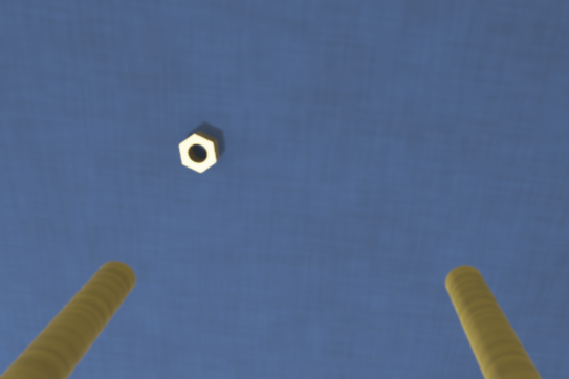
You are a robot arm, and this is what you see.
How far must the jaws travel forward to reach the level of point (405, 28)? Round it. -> Measured along the approach axis, the fingertips are short of point (405, 28) by 26 centimeters.
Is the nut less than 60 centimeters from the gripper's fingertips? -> Yes
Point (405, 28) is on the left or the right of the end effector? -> The lateral correction needed for point (405, 28) is to the right.
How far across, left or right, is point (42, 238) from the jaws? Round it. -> Lining my fingers up with point (42, 238) takes a sideways move of 24 centimeters left.
